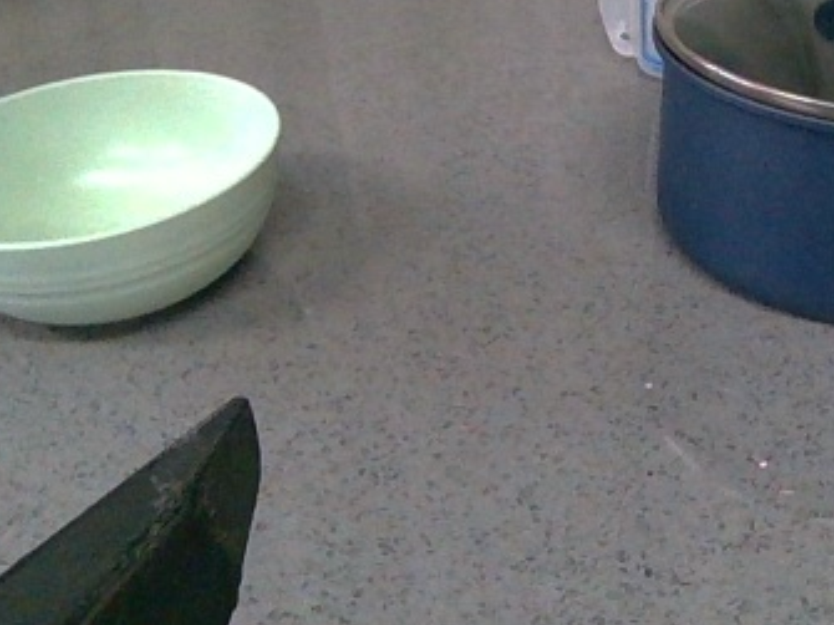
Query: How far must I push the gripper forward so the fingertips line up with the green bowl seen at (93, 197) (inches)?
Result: ~11.4 inches
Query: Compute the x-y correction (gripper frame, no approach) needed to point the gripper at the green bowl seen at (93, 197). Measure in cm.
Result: left: 21.1 centimeters; down: 13.9 centimeters
